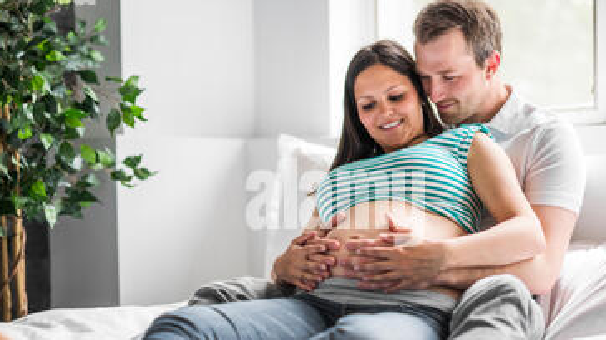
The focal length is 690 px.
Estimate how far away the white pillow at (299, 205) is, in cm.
192.5
